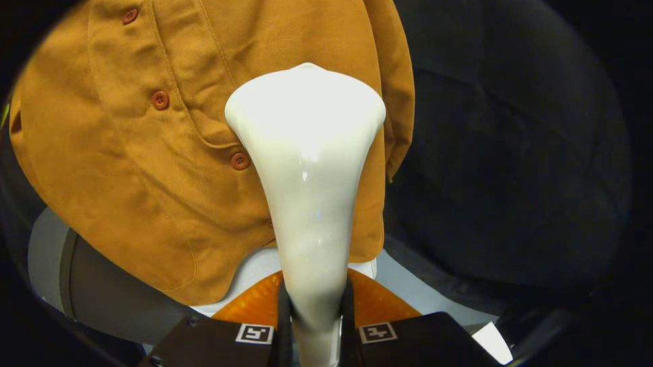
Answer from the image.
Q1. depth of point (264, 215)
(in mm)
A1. The depth is 191 mm.

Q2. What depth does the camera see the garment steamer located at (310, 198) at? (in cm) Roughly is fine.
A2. Around 10 cm.

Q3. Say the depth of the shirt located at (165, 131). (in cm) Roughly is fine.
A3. About 12 cm from the camera.

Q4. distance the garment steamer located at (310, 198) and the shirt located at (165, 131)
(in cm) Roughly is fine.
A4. 12 cm

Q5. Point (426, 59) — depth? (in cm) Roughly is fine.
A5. 42 cm from the camera.

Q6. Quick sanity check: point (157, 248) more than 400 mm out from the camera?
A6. No

